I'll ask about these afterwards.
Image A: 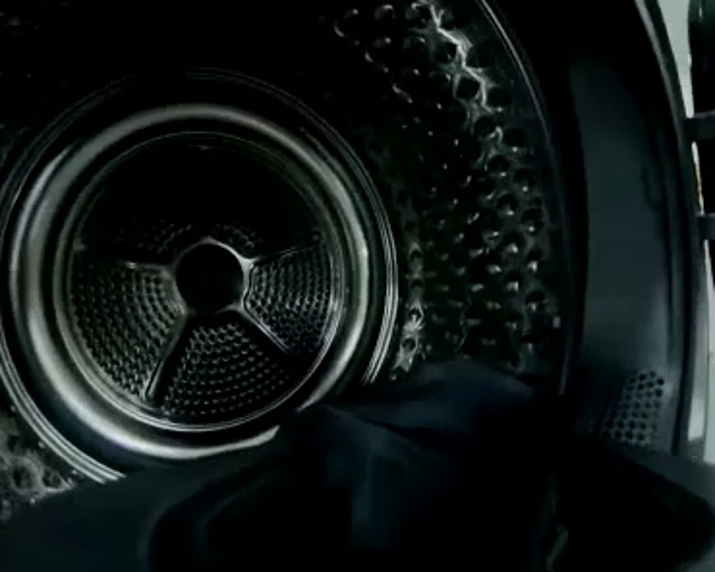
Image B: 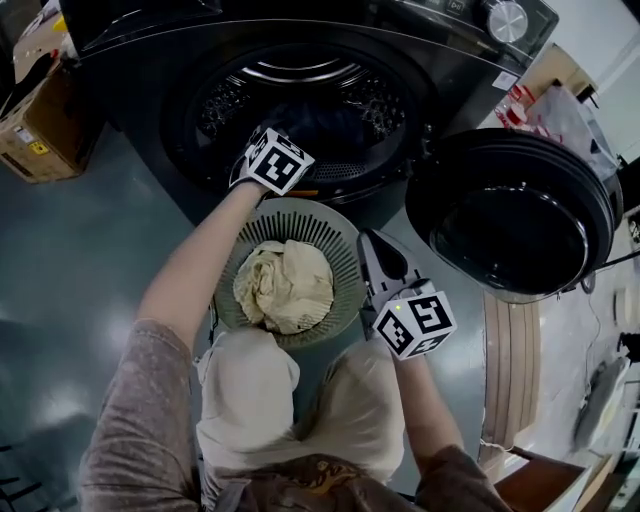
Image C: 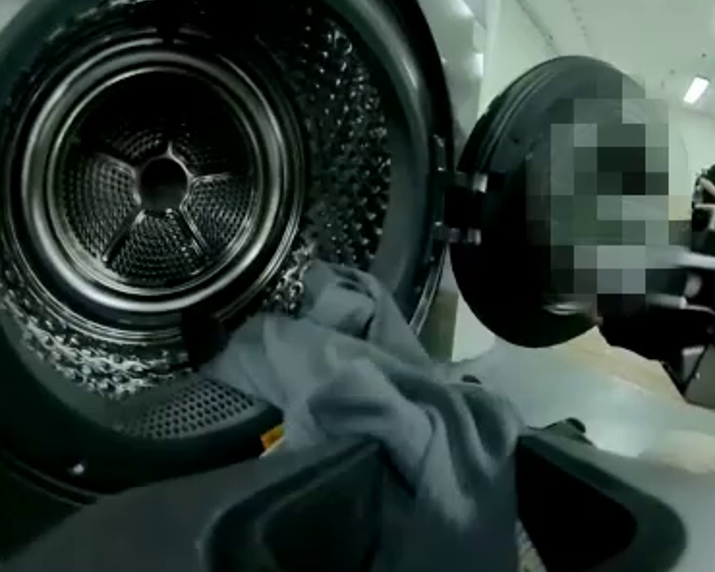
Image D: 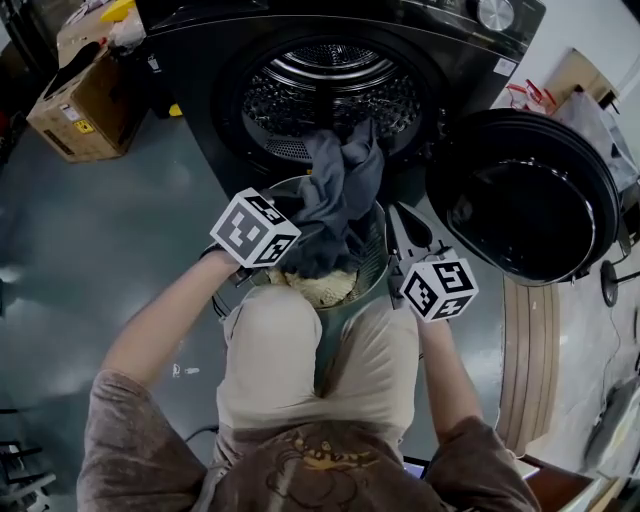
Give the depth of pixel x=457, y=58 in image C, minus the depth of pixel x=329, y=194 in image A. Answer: -8.4in.
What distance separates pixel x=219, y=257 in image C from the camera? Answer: 25.6in.
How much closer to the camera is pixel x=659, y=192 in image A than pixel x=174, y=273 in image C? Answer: 18.9in.
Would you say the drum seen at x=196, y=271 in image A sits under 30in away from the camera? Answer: Yes.
